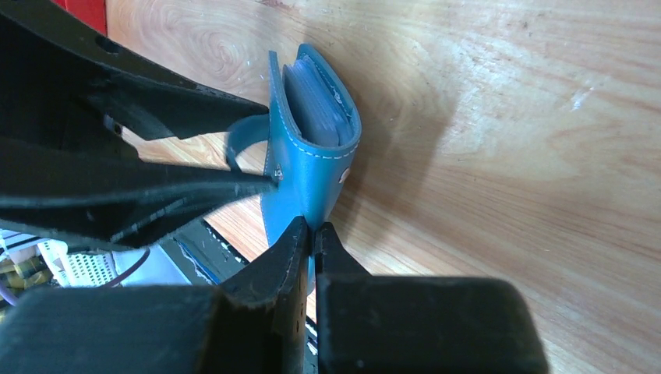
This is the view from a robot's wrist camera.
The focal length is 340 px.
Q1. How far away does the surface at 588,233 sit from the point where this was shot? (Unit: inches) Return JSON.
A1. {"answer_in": 4.1}

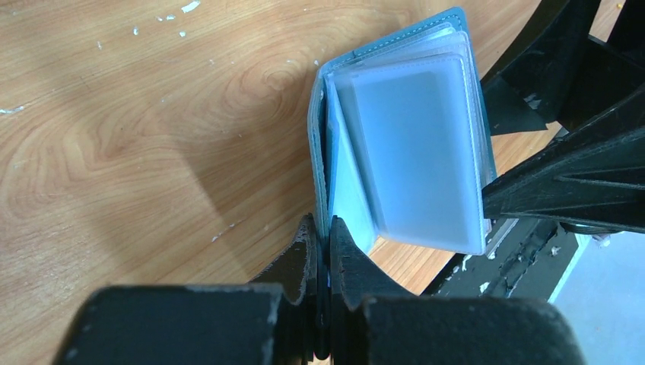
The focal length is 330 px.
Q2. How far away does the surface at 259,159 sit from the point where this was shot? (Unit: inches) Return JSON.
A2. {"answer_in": 6.4}

